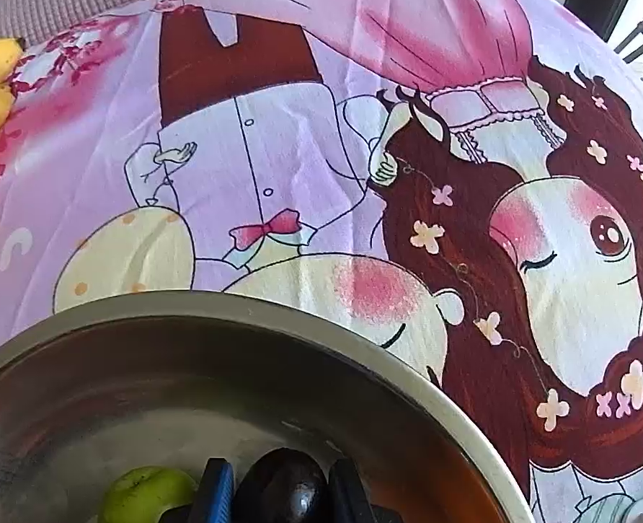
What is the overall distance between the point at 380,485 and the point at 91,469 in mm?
101

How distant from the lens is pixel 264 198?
172 mm

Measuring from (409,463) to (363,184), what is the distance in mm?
105

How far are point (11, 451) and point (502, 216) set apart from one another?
0.208 metres

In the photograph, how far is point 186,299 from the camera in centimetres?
12.3

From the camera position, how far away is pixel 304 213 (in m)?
0.167

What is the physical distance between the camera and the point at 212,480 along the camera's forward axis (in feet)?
0.315

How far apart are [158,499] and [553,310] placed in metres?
0.148

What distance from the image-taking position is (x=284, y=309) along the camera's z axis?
4.81 inches

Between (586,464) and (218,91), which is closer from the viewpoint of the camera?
(586,464)

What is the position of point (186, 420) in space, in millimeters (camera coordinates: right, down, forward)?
(-45, 52, 136)

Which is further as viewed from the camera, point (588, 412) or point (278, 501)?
point (588, 412)

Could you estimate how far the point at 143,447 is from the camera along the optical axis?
0.132 m

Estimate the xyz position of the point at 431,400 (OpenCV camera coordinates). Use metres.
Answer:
(0.030, 0.036, 0.111)

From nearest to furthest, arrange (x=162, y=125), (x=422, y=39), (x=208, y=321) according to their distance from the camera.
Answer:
(x=208, y=321), (x=162, y=125), (x=422, y=39)

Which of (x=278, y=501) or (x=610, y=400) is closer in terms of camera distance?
(x=278, y=501)

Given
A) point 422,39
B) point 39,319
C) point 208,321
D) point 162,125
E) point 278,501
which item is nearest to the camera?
point 278,501

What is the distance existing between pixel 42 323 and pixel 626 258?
0.224 metres

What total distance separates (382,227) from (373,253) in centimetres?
1.2

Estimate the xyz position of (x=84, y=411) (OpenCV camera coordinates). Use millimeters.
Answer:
(-83, 50, 132)

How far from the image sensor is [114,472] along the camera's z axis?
0.422ft

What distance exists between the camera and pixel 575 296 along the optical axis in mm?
151

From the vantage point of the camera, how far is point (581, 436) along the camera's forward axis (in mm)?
129
